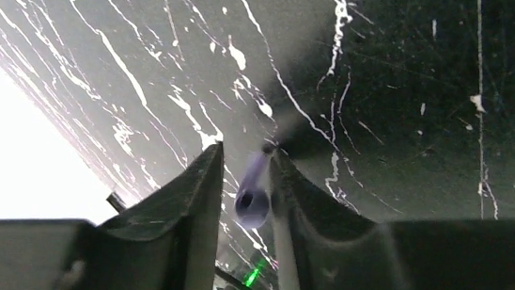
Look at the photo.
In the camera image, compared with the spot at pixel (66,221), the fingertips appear higher.
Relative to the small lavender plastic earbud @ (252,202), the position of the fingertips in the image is higher.
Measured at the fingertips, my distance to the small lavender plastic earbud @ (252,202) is 0.02m.
